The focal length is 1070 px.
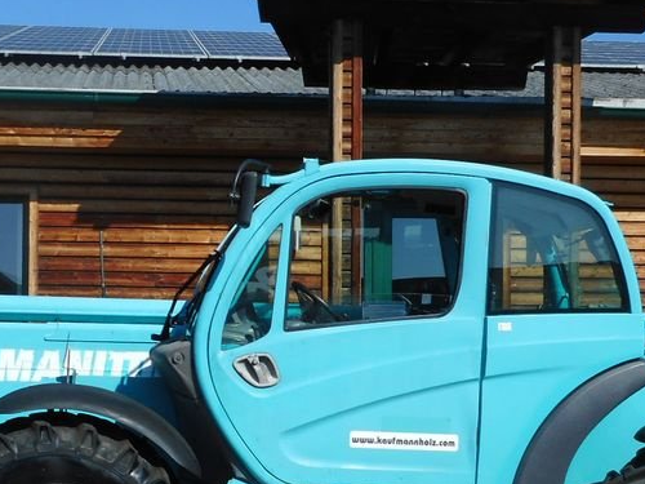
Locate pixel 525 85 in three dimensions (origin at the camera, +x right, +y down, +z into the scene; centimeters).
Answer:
(201, -155, 1108)

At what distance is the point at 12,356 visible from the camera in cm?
518

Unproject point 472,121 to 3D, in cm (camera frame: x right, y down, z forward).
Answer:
(127, -101, 940)

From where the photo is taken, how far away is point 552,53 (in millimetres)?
8927

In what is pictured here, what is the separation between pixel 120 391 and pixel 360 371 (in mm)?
1269

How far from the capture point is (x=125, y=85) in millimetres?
10678

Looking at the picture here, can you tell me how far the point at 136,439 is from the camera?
4.84 meters

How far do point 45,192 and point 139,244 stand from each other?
0.96 meters

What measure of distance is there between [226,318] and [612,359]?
182 centimetres

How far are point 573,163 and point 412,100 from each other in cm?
152

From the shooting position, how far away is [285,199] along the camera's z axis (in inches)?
196

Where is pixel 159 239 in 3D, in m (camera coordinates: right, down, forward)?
(-1.46, -0.02, 9.49)

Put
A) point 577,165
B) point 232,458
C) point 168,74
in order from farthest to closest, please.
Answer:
point 168,74
point 577,165
point 232,458

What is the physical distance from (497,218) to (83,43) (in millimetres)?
9397

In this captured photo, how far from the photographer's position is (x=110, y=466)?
15.1 ft

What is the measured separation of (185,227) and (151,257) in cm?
40

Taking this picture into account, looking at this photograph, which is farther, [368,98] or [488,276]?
[368,98]

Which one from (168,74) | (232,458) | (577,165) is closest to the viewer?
(232,458)

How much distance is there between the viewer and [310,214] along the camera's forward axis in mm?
5021

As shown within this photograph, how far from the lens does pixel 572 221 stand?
5.30m

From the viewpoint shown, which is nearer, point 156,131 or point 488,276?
point 488,276

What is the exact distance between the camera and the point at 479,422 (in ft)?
16.1
